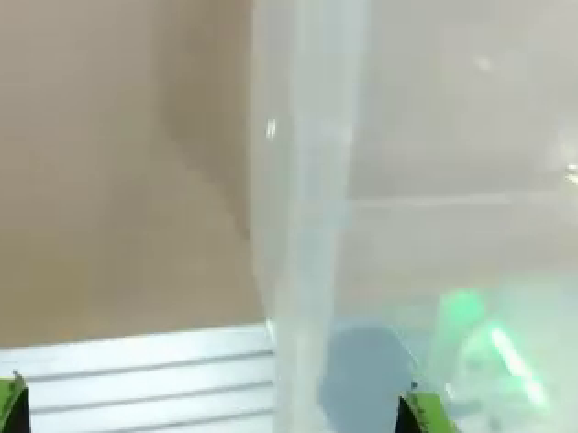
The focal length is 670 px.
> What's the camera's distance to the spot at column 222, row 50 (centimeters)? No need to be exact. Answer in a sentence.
The range from the camera to the spot at column 222, row 50 is 21 centimeters.
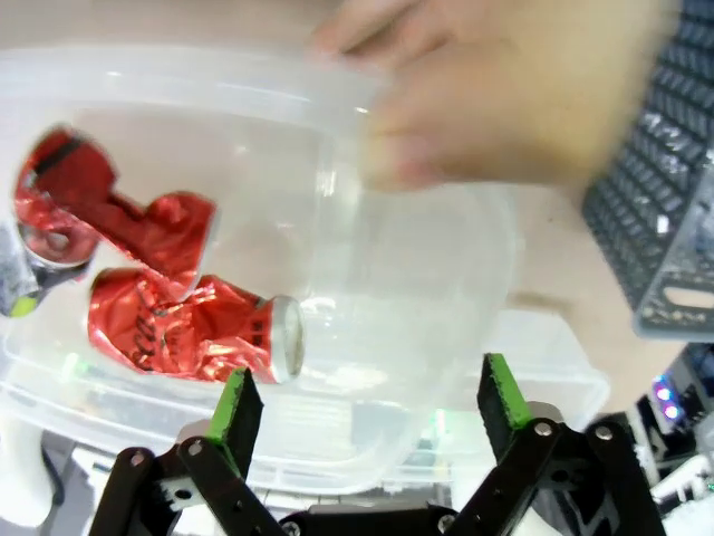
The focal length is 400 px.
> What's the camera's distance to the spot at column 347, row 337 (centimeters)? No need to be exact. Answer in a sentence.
The range from the camera to the spot at column 347, row 337 is 40 centimeters.
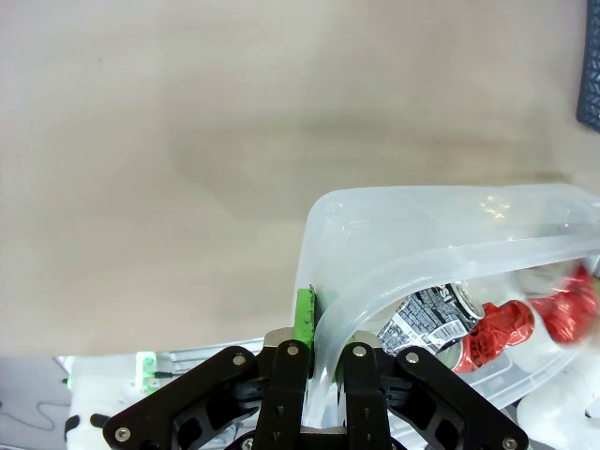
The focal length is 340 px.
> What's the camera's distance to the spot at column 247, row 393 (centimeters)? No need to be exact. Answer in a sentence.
The range from the camera to the spot at column 247, row 393 is 10 centimeters.
